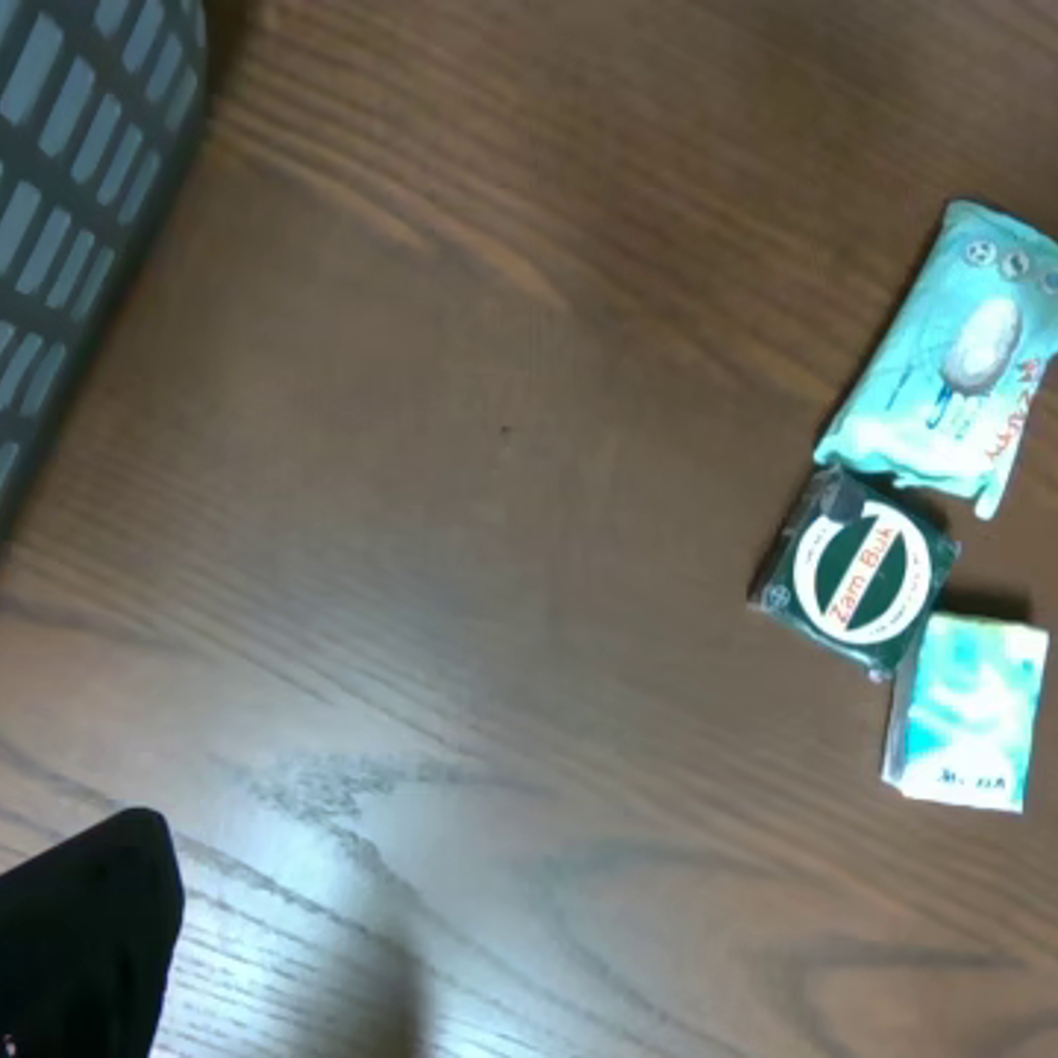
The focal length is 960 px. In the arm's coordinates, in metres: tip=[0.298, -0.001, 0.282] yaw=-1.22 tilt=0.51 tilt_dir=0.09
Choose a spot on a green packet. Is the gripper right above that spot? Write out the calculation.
Green packet: at (959, 745)
Going straight down, the gripper lands at: (523, 640)
Error right in the image ≈ 0.170 m
Error up in the image ≈ -0.038 m
Image right, in the arm's axes = (cos(yaw), sin(yaw)) = (cos(-1.22), sin(-1.22)) = (0.344, -0.939)
Image up, in the arm's axes = (-sin(yaw), cos(yaw)) = (0.939, 0.344)
Move = error right * image right + error up * image up = 0.170 * (0.344, -0.939) + (-0.038) * (0.939, 0.344) = (0.023, -0.173) m
Goal = tip + move = (0.298, -0.001) + (0.023, -0.173) = (0.321, -0.174) m
Length of the move = sqrt(0.023^2 + (-0.173)^2) = 0.175 m
Lined up (within 0.02 m)? 0.175 >= 0.02, so no
